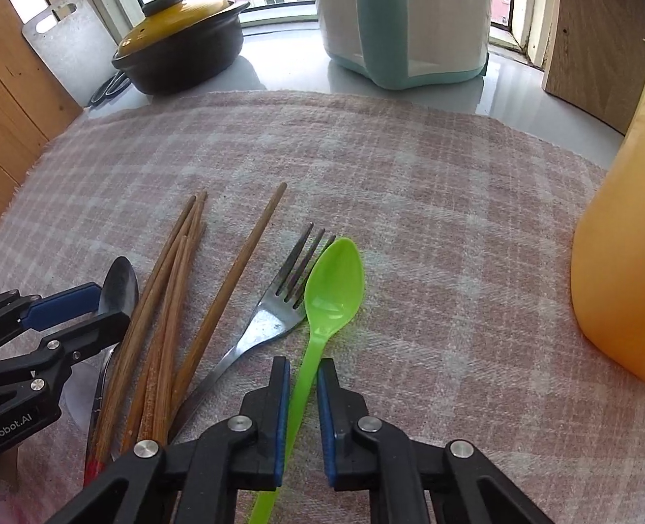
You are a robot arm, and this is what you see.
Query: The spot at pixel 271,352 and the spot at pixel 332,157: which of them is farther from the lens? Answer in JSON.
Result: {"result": "spot at pixel 332,157"}
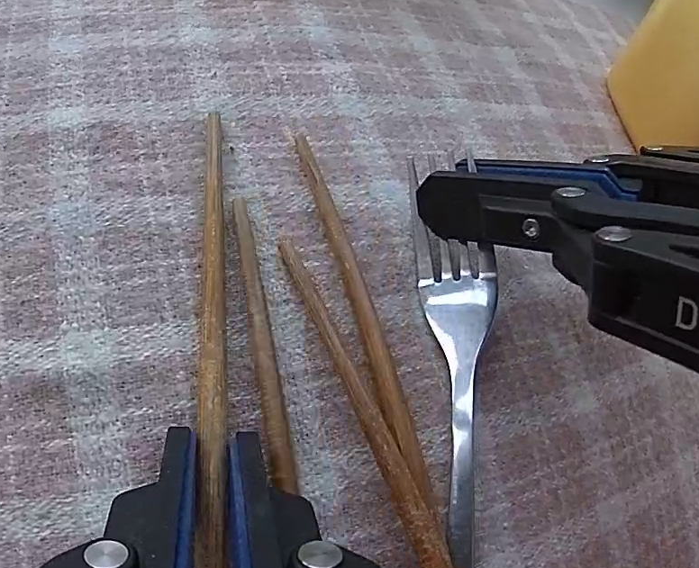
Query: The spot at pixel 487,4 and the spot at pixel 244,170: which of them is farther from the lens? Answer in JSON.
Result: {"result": "spot at pixel 487,4"}
